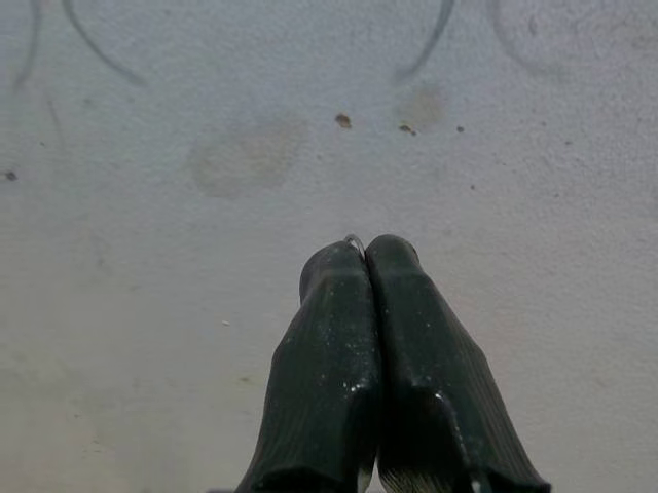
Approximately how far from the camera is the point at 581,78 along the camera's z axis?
20.8 centimetres

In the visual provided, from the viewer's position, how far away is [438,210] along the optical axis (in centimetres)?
25.5

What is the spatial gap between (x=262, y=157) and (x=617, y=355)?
0.267 meters

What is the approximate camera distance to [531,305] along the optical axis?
10.71 inches

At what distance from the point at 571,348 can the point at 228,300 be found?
0.805ft

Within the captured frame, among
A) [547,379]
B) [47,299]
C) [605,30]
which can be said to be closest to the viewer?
[605,30]

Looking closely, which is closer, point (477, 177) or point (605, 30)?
point (605, 30)

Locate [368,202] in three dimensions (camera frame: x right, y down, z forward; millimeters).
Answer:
(26, -24, 262)

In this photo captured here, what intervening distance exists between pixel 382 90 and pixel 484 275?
13.2cm

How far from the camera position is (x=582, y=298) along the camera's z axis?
0.861ft

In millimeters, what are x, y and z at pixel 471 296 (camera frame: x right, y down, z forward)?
(96, 37, 278)

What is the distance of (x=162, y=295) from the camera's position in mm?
333

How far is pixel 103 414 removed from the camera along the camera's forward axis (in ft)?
1.409

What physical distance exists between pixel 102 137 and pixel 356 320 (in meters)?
0.273

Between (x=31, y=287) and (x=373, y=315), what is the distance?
15.48 inches

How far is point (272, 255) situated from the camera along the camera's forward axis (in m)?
0.295

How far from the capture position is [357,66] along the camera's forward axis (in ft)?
0.744

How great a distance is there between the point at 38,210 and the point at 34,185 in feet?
0.068

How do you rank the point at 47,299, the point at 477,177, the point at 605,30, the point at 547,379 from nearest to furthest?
the point at 605,30, the point at 477,177, the point at 547,379, the point at 47,299

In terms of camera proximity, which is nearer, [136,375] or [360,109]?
[360,109]

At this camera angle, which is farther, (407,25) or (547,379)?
(547,379)

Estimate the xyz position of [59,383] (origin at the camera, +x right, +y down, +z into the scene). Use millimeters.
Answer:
(-270, 143, 421)

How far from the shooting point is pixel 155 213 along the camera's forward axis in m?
0.298
